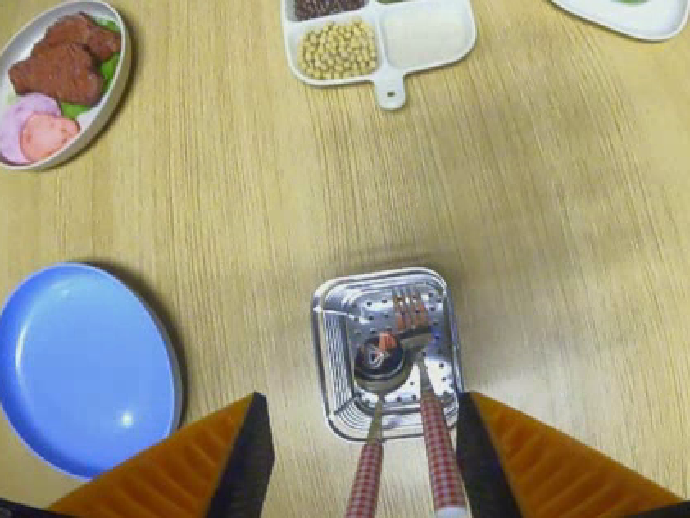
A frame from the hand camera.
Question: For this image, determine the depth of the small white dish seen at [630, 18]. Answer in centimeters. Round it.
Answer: The small white dish seen at [630, 18] sits about 35 centimeters away.

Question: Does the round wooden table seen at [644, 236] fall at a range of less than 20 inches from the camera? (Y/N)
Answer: Y.

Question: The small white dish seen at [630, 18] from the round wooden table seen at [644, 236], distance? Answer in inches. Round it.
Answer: roughly 8 inches

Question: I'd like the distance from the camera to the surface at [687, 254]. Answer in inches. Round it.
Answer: It's 13 inches away.

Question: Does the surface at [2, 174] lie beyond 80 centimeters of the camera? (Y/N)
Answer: N.

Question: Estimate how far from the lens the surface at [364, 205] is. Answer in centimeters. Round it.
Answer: The surface at [364, 205] sits about 39 centimeters away.

